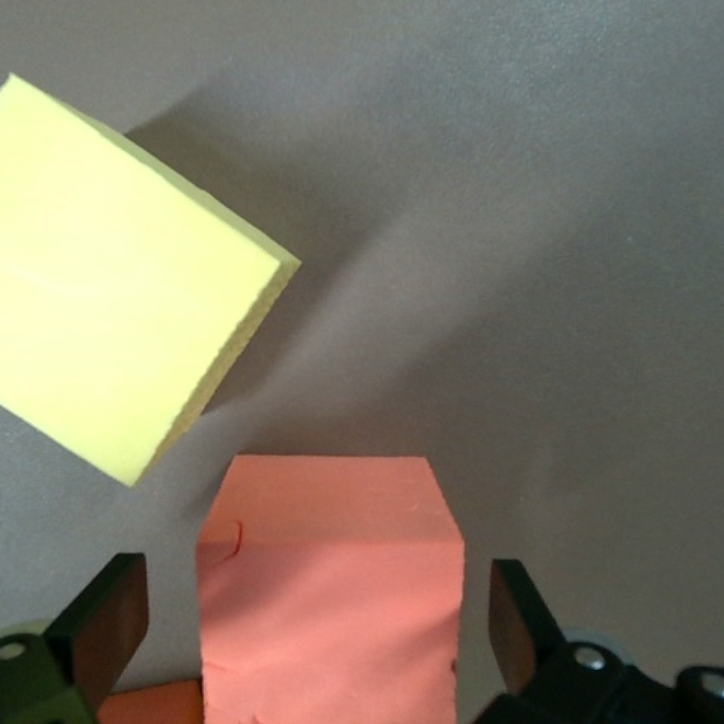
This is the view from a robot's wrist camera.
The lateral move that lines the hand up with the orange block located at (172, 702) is 0.053 meters left.
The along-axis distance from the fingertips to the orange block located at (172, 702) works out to 0.030 meters.
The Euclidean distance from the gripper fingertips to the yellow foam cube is 0.104 meters.
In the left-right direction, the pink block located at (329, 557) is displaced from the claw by 0.004 meters right.
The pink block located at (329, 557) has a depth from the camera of 0.135 meters.
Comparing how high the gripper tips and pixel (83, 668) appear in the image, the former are higher.
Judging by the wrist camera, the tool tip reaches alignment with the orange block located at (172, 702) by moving down.
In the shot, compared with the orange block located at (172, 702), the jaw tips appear higher.
